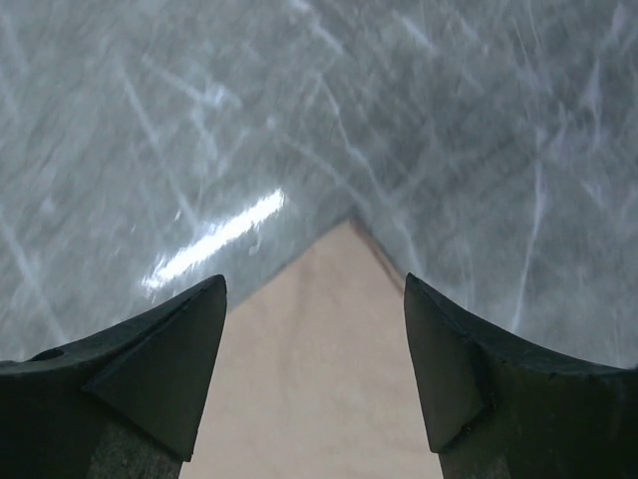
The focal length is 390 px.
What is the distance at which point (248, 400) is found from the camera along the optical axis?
23.7 cm

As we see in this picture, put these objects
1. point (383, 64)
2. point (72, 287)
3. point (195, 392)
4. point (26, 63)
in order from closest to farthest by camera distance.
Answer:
1. point (195, 392)
2. point (383, 64)
3. point (26, 63)
4. point (72, 287)

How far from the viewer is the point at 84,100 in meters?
0.203

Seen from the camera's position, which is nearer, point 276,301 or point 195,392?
point 195,392

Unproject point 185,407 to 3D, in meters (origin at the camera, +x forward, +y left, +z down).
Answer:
(0.108, 0.039, 0.047)

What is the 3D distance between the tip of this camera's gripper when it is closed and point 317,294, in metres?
0.065

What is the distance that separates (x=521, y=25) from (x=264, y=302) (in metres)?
0.182

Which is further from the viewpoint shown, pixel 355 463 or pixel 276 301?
pixel 355 463

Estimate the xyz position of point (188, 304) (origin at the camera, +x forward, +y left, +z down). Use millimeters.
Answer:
(111, 39, 19)

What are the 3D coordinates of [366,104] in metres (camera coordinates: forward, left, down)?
(0.185, -0.019, -0.063)

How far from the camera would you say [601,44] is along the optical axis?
165 millimetres

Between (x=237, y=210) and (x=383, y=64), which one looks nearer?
(x=383, y=64)

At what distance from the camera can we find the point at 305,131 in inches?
7.56

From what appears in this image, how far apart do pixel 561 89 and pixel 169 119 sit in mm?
187

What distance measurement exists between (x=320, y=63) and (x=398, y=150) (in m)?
0.055

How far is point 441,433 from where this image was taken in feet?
0.324

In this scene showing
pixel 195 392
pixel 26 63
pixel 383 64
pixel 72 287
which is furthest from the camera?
pixel 72 287

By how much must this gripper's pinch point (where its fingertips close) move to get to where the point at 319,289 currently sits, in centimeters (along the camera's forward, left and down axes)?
(6.3, -0.1, 1.0)

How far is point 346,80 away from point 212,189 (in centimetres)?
8.7

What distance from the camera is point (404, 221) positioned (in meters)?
0.196

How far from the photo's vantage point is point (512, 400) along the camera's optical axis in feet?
0.198

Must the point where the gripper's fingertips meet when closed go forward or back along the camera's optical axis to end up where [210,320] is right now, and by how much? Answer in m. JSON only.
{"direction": "back", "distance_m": 0.020}

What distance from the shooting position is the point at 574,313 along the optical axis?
196mm

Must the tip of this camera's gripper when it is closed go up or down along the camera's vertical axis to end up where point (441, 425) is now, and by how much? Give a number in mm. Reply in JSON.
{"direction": "down", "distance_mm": 29}

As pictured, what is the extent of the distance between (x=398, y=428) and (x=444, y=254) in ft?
0.356

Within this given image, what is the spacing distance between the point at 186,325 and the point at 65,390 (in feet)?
0.159

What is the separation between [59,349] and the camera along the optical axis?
0.082 meters
